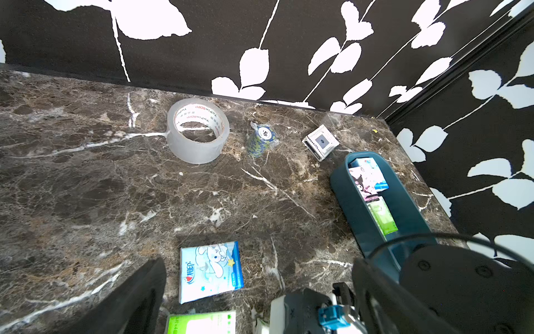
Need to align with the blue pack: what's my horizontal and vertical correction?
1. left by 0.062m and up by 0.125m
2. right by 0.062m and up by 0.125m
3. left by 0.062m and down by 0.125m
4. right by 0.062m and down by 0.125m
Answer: 3
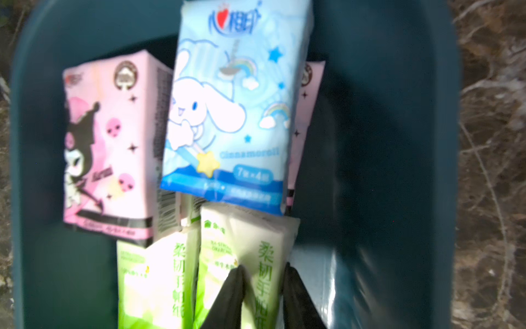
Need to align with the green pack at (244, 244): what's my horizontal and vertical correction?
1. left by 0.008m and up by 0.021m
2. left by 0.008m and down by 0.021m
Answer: 1
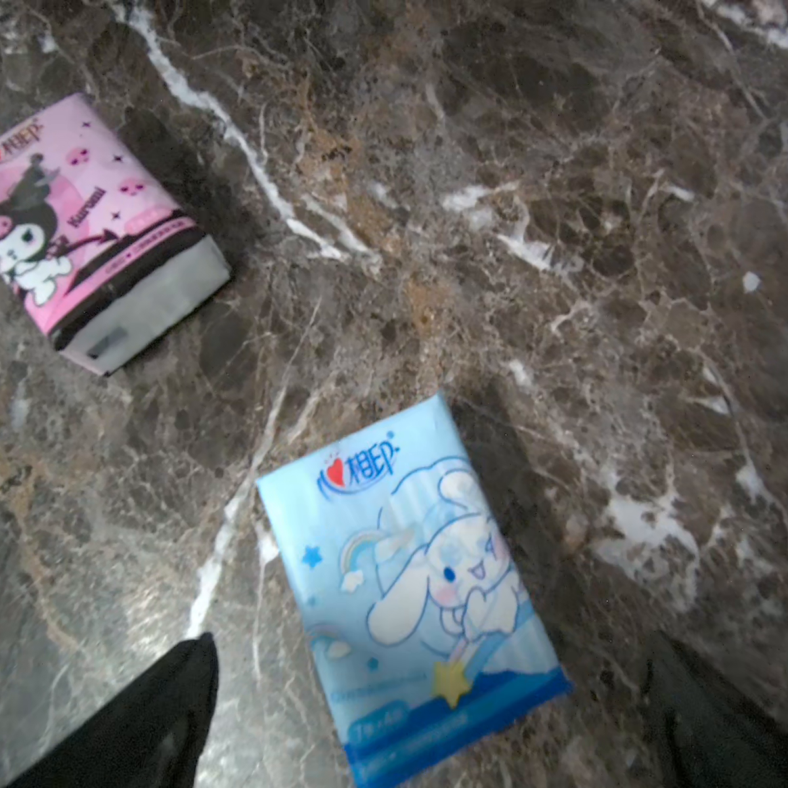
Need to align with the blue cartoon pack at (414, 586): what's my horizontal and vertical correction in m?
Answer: left by 0.003m and up by 0.005m
